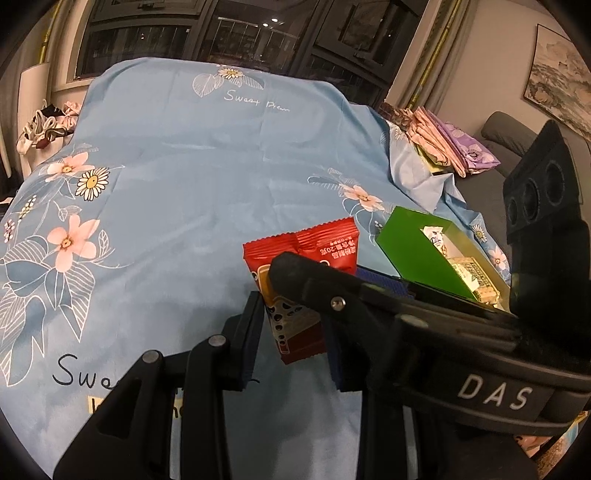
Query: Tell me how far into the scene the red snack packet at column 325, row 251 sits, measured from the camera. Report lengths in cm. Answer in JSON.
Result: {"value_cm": 11.1}
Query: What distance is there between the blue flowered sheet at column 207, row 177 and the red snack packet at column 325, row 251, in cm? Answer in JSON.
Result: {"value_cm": 29.2}
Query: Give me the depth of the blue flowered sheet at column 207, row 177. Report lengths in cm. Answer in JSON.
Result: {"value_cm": 33.3}
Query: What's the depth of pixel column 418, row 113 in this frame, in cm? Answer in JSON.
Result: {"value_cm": 66.6}
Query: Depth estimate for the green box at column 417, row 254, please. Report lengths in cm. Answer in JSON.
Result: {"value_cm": 27.4}
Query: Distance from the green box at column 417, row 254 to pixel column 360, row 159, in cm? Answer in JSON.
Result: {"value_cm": 45.9}
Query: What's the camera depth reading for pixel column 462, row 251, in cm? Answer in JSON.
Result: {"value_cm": 36.6}
